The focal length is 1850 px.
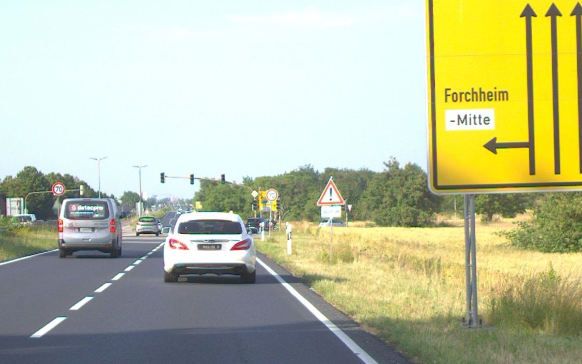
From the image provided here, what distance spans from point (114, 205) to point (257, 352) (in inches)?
1493

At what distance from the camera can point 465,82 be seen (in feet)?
78.4

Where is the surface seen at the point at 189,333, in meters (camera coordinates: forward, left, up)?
(21.76, 1.20, -1.77)

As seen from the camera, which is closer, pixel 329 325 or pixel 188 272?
pixel 329 325

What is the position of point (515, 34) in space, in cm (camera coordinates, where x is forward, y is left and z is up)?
(2389, -288, 187)

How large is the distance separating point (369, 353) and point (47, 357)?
10.7 feet

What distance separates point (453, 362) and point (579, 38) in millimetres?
7916

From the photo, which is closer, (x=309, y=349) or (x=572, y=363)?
(x=572, y=363)

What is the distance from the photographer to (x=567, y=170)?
2391cm

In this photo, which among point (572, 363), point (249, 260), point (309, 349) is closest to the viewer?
point (572, 363)

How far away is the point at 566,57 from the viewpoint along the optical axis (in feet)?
78.5

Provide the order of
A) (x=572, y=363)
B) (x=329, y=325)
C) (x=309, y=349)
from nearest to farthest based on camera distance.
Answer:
(x=572, y=363) → (x=309, y=349) → (x=329, y=325)

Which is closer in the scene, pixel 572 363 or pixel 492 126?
pixel 572 363

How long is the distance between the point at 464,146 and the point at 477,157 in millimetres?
218

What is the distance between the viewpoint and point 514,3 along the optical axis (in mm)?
23914

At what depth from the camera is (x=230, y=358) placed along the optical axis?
1822cm

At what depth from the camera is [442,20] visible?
78.3 ft

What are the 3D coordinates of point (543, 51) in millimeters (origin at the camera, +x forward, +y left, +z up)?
(23920, -3244, 1659)

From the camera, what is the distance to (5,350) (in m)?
19.0

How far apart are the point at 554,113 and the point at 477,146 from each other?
108cm

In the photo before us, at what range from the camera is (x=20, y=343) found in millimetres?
19938

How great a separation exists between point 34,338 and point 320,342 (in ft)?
10.7

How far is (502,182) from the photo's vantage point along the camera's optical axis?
2388 centimetres
